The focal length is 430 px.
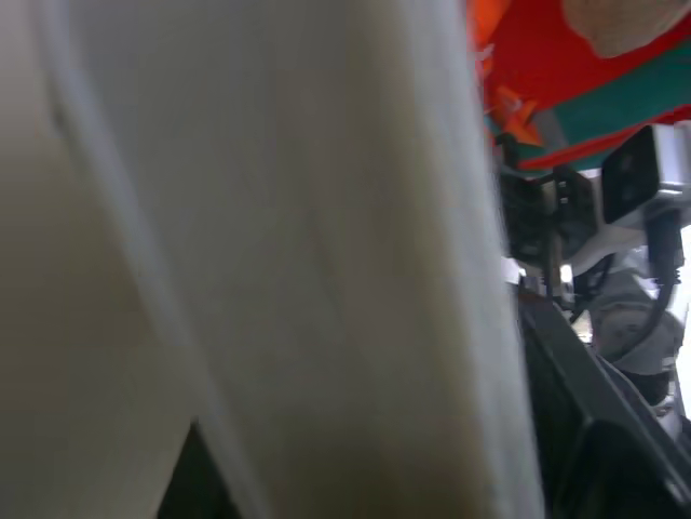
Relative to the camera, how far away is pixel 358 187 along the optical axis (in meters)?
0.059

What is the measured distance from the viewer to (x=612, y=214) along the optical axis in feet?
0.753

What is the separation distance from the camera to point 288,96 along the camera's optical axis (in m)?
0.056

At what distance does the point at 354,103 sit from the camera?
55 mm

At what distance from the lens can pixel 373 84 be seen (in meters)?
0.054

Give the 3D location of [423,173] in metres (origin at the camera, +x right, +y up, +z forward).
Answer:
(0.011, 0.012, 0.057)

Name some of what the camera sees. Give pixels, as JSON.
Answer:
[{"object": "backpack", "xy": [605, 65]}, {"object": "box", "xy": [325, 261]}]

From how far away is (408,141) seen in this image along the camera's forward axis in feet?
0.184

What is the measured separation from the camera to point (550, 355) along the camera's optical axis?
0.208 ft

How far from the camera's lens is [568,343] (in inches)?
2.58
